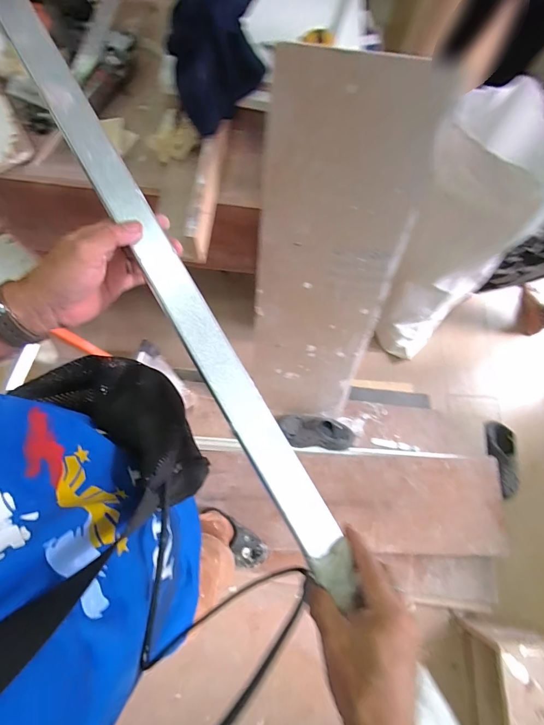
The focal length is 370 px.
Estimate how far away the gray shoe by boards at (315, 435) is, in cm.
129.2
